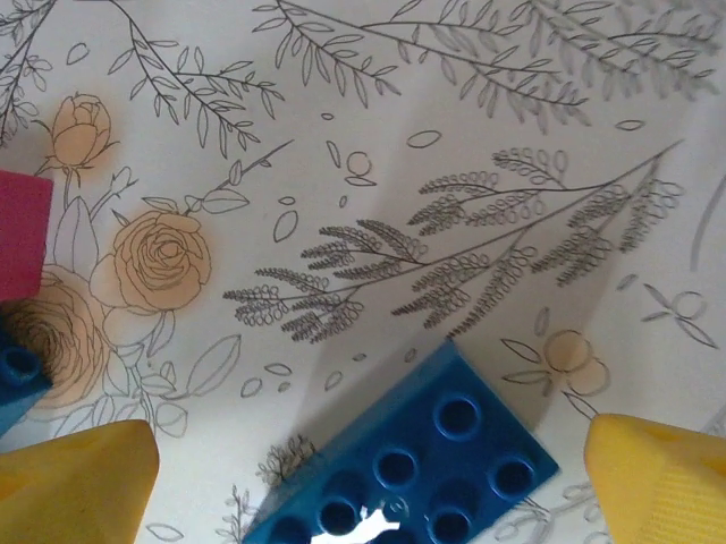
Depth-wise, along the approach, the blue lego at (x=24, y=384) lies in front of the fingers by 2cm.
The horizontal offset in the image from the tool tip to the blue lego at (x=24, y=384) is 9cm to the left.
